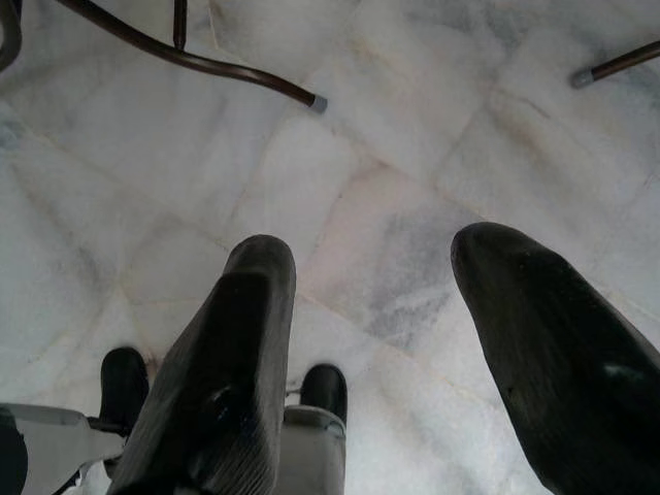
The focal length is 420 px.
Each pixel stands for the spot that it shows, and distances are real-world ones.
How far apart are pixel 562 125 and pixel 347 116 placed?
13.89 inches

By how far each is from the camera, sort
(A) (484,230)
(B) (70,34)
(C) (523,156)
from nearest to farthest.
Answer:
(A) (484,230) → (C) (523,156) → (B) (70,34)

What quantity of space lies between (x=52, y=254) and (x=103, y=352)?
19.0cm

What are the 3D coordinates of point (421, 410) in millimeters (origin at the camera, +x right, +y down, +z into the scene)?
(137, 251, 626)

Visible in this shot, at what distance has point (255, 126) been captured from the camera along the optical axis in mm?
706

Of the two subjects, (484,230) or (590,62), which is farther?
(590,62)

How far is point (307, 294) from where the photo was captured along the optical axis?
2.163 ft

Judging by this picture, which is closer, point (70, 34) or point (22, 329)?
point (22, 329)

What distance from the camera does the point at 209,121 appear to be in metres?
0.713

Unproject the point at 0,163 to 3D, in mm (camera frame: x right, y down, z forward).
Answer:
(-580, -142, 733)

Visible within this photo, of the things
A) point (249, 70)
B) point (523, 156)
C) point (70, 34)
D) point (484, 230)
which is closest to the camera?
point (484, 230)

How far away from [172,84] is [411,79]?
41.6 cm

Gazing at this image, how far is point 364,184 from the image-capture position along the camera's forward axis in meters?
0.680

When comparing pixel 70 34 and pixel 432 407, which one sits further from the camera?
pixel 70 34

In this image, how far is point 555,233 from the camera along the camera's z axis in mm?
657

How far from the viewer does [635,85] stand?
68.0cm

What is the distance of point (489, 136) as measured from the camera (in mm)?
682

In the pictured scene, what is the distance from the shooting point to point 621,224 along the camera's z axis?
65.5 centimetres

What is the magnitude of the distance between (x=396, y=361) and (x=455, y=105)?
16.79 inches

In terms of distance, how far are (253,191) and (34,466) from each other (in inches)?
17.71

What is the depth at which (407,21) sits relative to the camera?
71.8 centimetres

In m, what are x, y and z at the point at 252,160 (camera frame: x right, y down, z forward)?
(-0.130, -0.140, 0.697)

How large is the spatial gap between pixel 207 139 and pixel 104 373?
1.331ft
